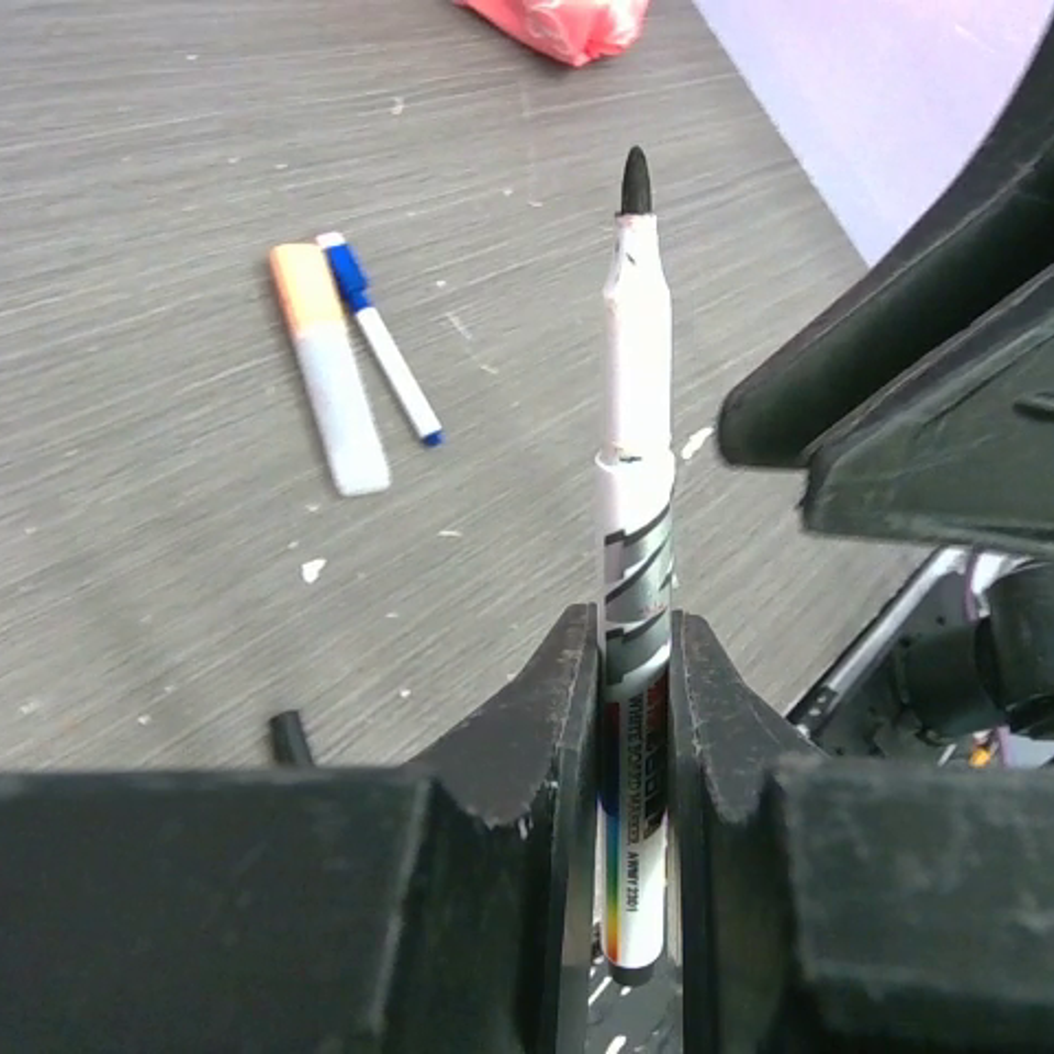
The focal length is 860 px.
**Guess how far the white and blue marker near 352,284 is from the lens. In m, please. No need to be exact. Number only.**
0.40

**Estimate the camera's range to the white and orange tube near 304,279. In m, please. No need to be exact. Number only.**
0.38

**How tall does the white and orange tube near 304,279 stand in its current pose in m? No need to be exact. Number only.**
0.02

